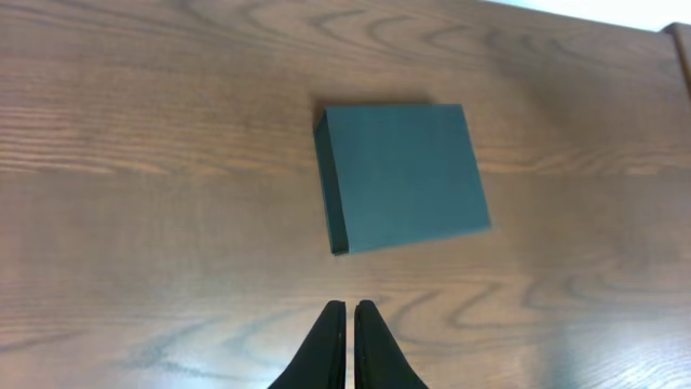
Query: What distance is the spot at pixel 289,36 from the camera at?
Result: 53.6 centimeters
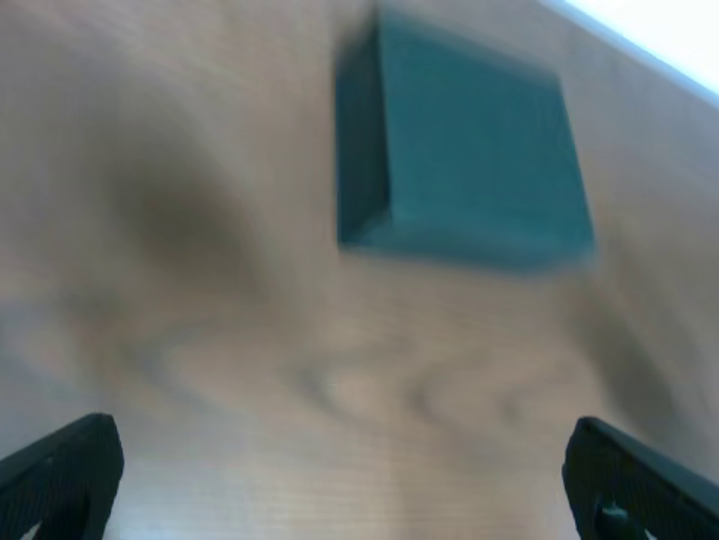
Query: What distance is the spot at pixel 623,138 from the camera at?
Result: 66.0 centimeters
